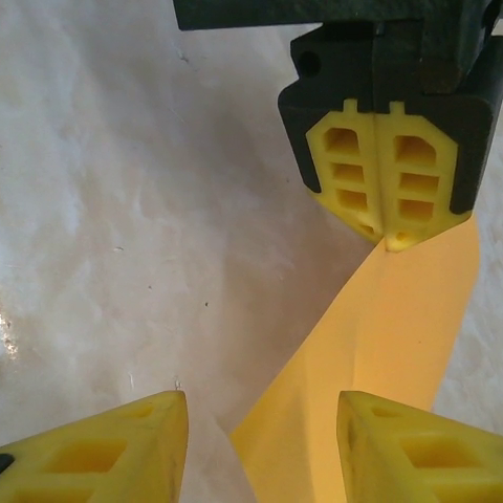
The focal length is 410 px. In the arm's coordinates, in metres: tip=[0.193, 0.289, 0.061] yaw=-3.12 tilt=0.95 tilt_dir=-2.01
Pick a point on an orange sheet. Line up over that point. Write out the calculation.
Orange sheet: at (383, 340)
Spot straight below the gripper: (177, 412)
Gap right in the picture ≈ 0.100 m
Gap up in the picture ≈ 0.032 m
Picture right, in the arm's axes = (cos(yaw), sin(yaw)) = (cos(-3.12), sin(-3.12)) = (-1.000, -0.022)
Picture up, in the arm's axes = (-sin(yaw), cos(yaw)) = (0.022, -1.000)
Move = gap right × picture right + gap up × picture up = 0.100 × (-1.000, -0.022) + 0.032 × (0.022, -1.000) = (-0.099, -0.034) m
Target = tip + move = (0.193, 0.289) + (-0.099, -0.034) = (0.094, 0.255) m
Distance to move = √((-0.099)² + (-0.034)²) = 0.105 m
Lined up before the move (within 0.02 m)? 0.105 ≥ 0.02, so no
